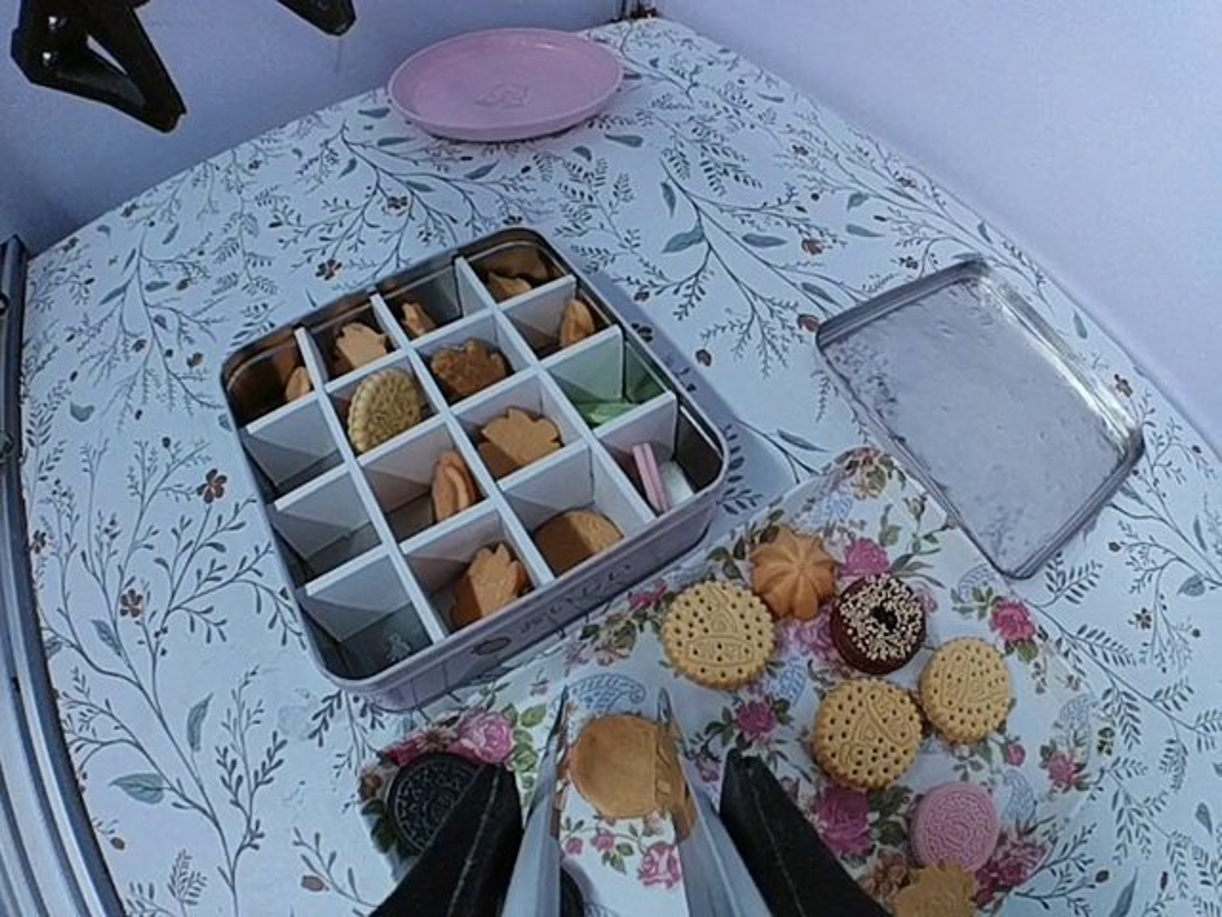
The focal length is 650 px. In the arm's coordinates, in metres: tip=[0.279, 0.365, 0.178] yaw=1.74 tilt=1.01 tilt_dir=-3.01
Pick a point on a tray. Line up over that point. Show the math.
Tray: pixel (371, 568)
Spot straight below the gripper: (601, 808)
Gap right in the image ≈ -0.088 m
Gap up in the image ≈ 0.085 m
Image right, in the arm's axes = (cos(yaw), sin(yaw)) = (cos(1.74), sin(1.74)) = (-0.168, 0.986)
Image up, in the arm's axes = (-sin(yaw), cos(yaw)) = (-0.986, -0.168)
Move = gap right · image right + gap up · image up = -0.088 · (-0.168, 0.986) + 0.085 · (-0.986, -0.168) = (-0.069, -0.101) m
Target = tip + move = (0.279, 0.365) + (-0.069, -0.101) = (0.210, 0.264) m
Distance to move = √((-0.069)² + (-0.101)²) = 0.122 m
Lined up to begin with (within 0.02 m)? 0.122 ≥ 0.02, so no
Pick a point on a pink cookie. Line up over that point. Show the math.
Pink cookie: pixel (957, 826)
Spot straight below the gripper: (601, 808)
Gap right in the image ≈ 0.152 m
Gap up in the image ≈ -0.024 m
Image right, in the arm's axes = (cos(yaw), sin(yaw)) = (cos(1.74), sin(1.74)) = (-0.168, 0.986)
Image up, in the arm's axes = (-sin(yaw), cos(yaw)) = (-0.986, -0.168)
Move = gap right · image right + gap up · image up = 0.152 · (-0.168, 0.986) + (-0.024) · (-0.986, -0.168) = (-0.002, 0.154) m
Target = tip + move = (0.279, 0.365) + (-0.002, 0.154) = (0.277, 0.519) m
Distance to move = √((-0.002)² + 0.154²) = 0.154 m
Lined up to begin with (within 0.02 m)? 0.154 ≥ 0.02, so no
